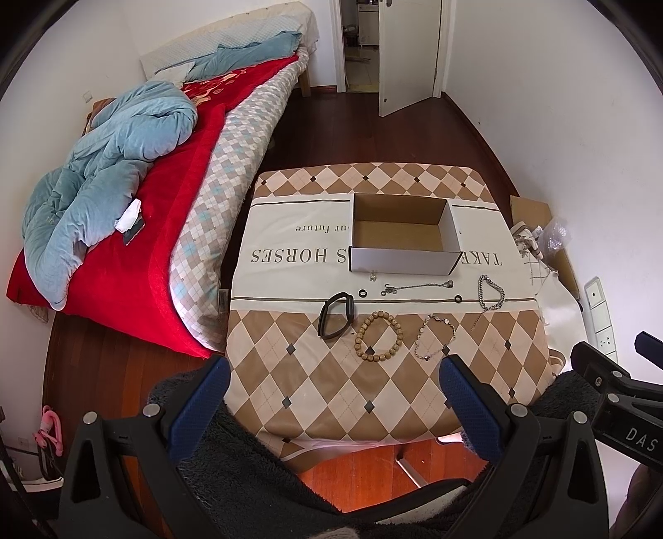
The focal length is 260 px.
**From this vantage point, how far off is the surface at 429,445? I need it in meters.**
0.645 meters

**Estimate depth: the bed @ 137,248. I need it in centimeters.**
43.9 centimeters

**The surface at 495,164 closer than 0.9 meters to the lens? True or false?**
false

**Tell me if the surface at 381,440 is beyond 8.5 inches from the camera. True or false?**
true

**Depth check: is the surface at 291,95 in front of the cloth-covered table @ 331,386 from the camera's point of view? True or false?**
false

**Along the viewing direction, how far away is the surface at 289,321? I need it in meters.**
0.403 meters

